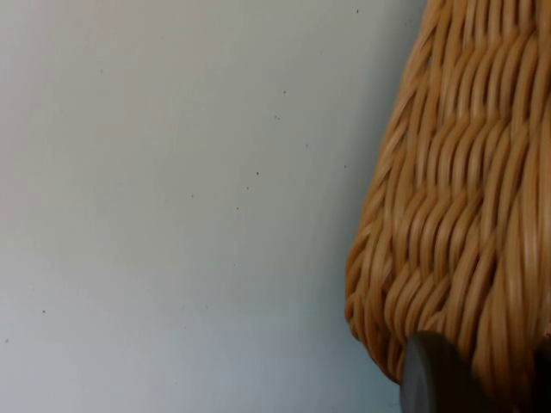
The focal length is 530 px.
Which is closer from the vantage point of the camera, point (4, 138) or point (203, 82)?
point (4, 138)

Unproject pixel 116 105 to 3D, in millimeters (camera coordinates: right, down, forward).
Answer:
(-57, -39, 185)

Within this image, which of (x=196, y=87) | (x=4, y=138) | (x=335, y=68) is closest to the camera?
(x=4, y=138)

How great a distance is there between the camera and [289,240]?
0.244 meters

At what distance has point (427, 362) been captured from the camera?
98 mm

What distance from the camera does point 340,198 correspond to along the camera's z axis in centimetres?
26.3

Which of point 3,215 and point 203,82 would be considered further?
point 203,82

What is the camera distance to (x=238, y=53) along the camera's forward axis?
21.8cm

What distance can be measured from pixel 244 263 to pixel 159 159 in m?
0.060

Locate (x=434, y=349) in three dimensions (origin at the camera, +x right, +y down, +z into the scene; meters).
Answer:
(0.030, 0.026, 0.104)

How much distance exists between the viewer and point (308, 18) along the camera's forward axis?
0.242 m

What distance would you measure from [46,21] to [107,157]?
46 mm

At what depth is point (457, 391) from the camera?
0.284 ft

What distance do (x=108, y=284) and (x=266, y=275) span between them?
73 mm

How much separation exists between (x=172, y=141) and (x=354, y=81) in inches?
4.18

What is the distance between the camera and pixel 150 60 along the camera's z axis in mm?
192

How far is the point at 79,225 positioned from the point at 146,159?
3.4cm

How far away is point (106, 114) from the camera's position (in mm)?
183

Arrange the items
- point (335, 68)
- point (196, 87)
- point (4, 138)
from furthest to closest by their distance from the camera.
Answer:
point (335, 68)
point (196, 87)
point (4, 138)

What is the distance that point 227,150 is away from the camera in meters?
0.219

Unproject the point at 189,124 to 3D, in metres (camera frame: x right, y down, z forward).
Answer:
(-0.035, -0.036, 0.205)

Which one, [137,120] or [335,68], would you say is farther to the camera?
[335,68]

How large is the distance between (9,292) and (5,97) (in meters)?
0.061
